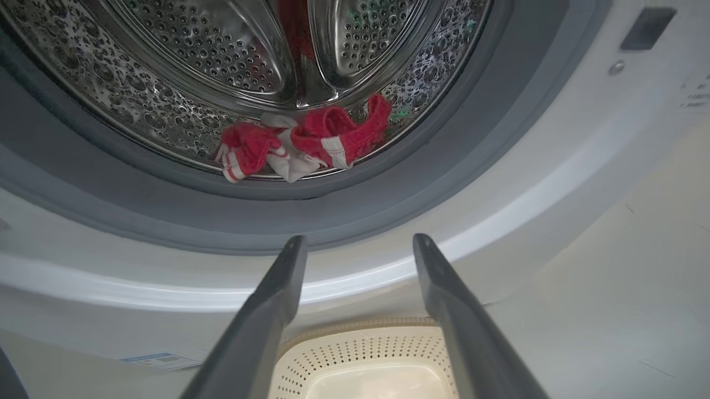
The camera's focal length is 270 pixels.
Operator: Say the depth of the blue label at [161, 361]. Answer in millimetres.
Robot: Roughly 367 millimetres.
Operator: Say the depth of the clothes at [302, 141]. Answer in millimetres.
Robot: Roughly 249 millimetres.
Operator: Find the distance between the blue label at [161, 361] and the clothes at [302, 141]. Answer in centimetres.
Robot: Looks like 37.2 centimetres.
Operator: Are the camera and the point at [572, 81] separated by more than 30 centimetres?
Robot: No.
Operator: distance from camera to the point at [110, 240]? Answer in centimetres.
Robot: I'd estimate 17.8 centimetres.
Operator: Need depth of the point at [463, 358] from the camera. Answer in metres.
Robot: 0.059 metres from the camera.
